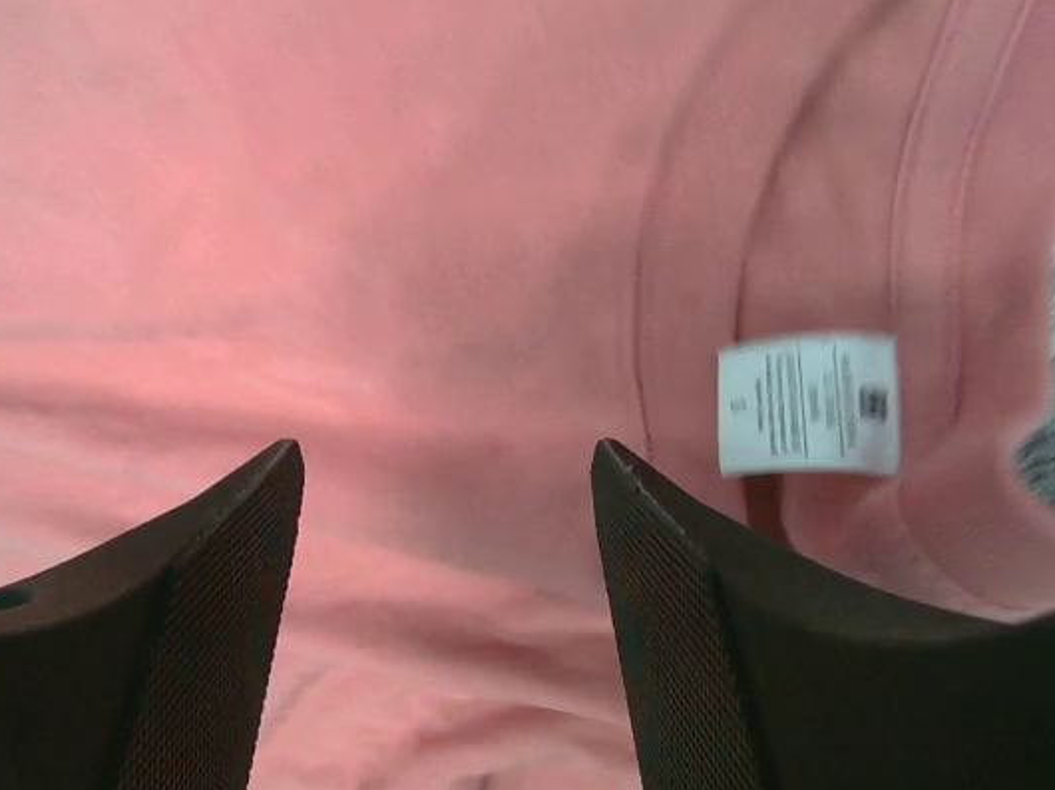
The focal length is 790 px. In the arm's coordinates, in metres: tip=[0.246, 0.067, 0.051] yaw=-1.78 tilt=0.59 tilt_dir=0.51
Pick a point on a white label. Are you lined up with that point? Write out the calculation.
White label: at (807, 400)
Spot straight below the gripper: (521, 365)
Error right in the image: about 0.063 m
Error up in the image: about 0.003 m
Image right, in the arm's axes = (cos(yaw), sin(yaw)) = (cos(-1.78), sin(-1.78)) = (-0.208, -0.978)
Image up, in the arm's axes = (-sin(yaw), cos(yaw)) = (0.978, -0.208)
Move = error right * image right + error up * image up = 0.063 * (-0.208, -0.978) + 0.003 * (0.978, -0.208) = (-0.010, -0.062) m
New position = tip + move = (0.246, 0.067) + (-0.010, -0.062) = (0.236, 0.005) m
Distance to move = sqrt((-0.010)^2 + (-0.062)^2) = 0.063 m
Lined up (within 0.02 m)? 0.063 >= 0.02, so no
